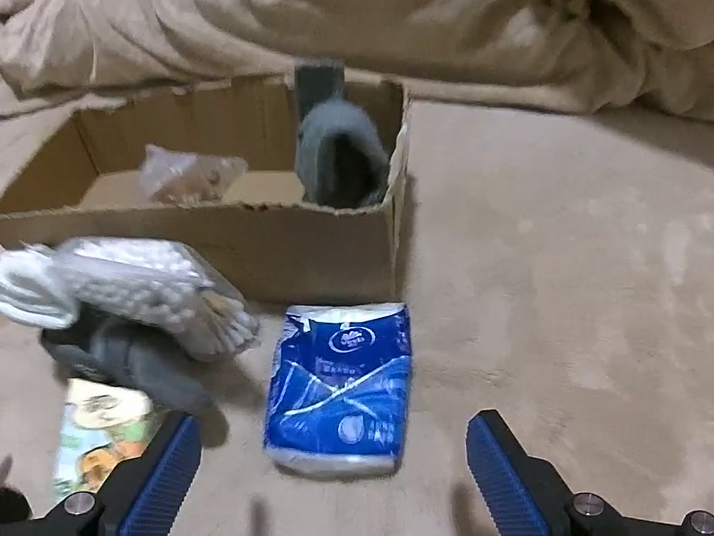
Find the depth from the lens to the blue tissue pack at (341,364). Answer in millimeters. about 174 millimeters
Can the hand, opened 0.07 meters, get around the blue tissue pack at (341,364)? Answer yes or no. yes
